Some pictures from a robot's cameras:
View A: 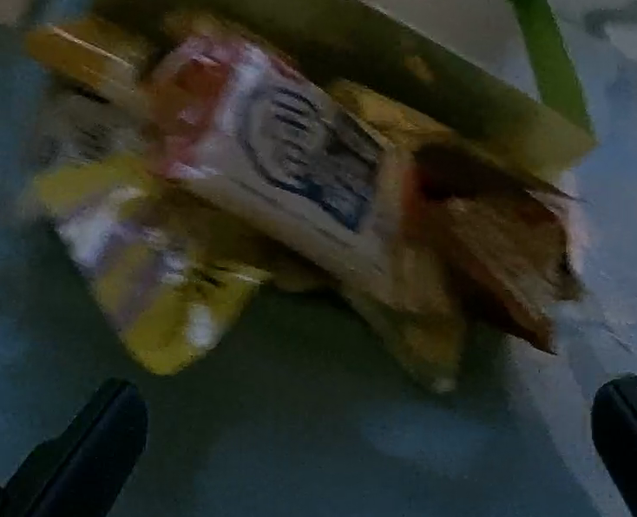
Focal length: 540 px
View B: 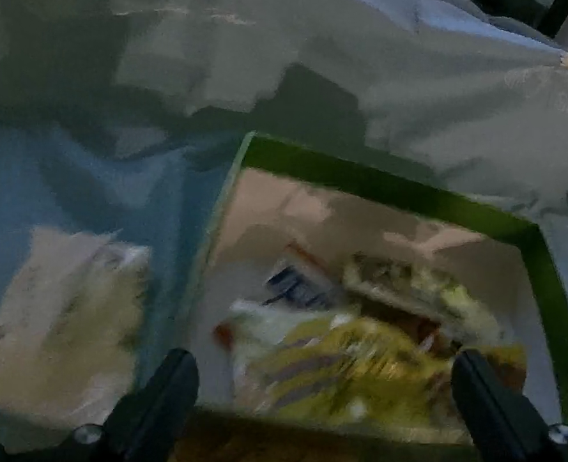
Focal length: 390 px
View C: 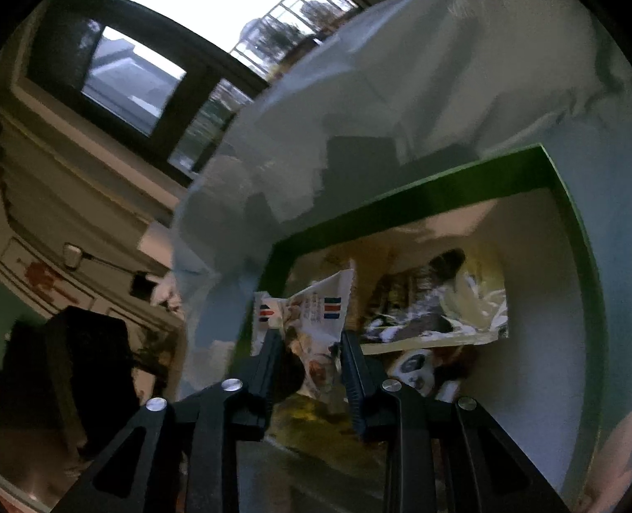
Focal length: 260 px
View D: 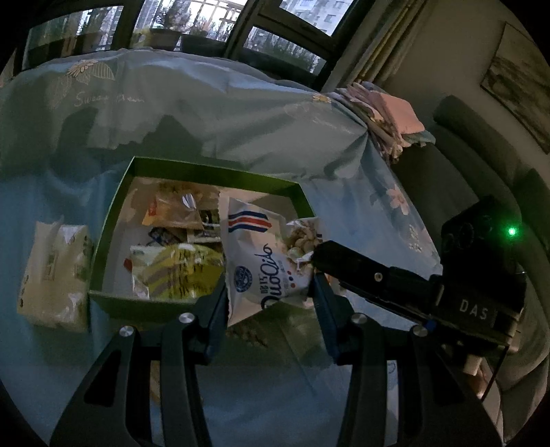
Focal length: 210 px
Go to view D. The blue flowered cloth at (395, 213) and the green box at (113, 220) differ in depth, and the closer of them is the green box.
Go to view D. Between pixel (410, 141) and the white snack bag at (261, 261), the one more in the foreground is the white snack bag at (261, 261).
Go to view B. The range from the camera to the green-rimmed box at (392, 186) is 29.8 centimeters.
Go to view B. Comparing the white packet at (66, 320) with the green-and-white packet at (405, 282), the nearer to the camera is the white packet.
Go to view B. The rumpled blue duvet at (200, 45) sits 36.4 centimeters from the camera.
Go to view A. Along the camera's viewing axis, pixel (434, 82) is 22.7 centimeters out.
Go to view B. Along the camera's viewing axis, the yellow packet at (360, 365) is 19.3 centimeters out.
